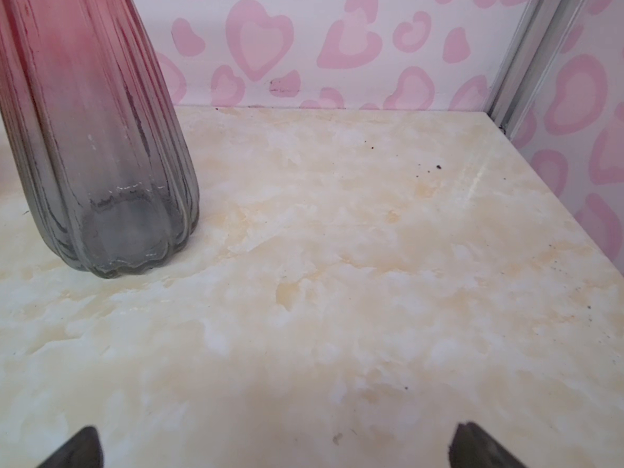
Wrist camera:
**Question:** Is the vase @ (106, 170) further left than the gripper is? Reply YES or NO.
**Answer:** YES

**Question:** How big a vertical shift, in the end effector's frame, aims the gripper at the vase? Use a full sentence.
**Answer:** To line the gripper up with the vase in its own frame, it must move 1.4 inches up.

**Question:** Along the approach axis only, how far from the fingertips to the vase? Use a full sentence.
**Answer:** Along where the gripper points, the separation between its tips and the vase is 4.8 inches.

